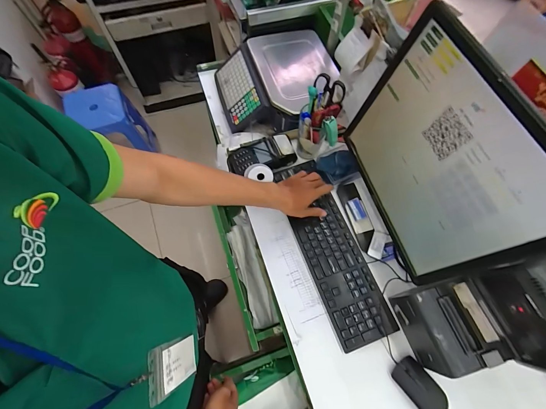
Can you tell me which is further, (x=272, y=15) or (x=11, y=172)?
(x=272, y=15)

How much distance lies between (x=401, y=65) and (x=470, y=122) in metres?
0.162

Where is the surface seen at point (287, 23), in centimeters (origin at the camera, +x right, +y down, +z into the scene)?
(5.7, -69.9, 102.1)

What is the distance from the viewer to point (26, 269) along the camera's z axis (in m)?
0.203

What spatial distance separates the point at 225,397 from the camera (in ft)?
1.780

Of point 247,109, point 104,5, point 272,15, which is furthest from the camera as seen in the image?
point 104,5

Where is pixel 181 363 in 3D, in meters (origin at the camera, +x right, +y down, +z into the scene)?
(-0.137, 0.239, 0.396)

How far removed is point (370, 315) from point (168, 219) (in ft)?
4.380

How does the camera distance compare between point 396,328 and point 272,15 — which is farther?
point 272,15

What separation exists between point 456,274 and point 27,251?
544 mm

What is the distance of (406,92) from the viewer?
467 millimetres

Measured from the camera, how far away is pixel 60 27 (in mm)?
1771

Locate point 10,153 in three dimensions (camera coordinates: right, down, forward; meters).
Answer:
(-0.192, -0.037, 0.194)

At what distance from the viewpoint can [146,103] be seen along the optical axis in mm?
1832

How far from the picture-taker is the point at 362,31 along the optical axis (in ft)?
1.924

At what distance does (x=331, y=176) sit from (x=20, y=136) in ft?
1.862

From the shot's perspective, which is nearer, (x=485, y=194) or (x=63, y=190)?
(x=63, y=190)

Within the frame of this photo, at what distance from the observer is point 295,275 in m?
0.602

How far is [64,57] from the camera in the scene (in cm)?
153.8

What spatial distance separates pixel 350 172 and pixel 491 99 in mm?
332

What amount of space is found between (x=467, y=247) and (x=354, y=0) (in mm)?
728

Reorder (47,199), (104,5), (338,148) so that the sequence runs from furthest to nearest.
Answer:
(104,5) > (338,148) > (47,199)

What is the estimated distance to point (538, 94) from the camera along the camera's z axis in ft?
1.329
